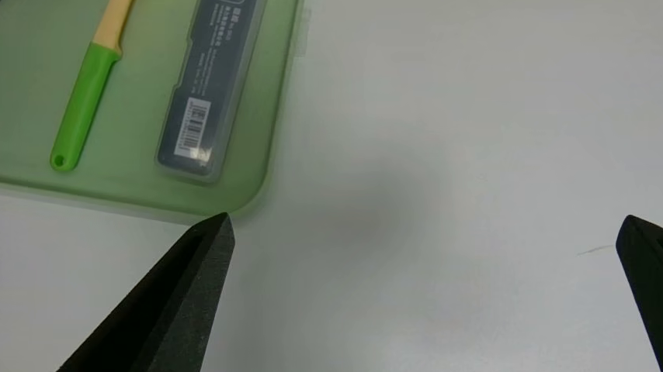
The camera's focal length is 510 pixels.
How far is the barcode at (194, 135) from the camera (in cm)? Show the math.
Physical size ≈ 3.3 cm
Opposite edges: (191, 157), (201, 100)
Size in pixels = √((201 - 191)² + (157 - 100)²) = 58 px
Distance from the camera = focal length · physical size / size in pixels = 510 · 3.3 / 58 = 29.0 cm
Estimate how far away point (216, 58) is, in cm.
28.8
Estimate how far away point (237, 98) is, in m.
0.294
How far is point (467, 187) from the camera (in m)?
0.304
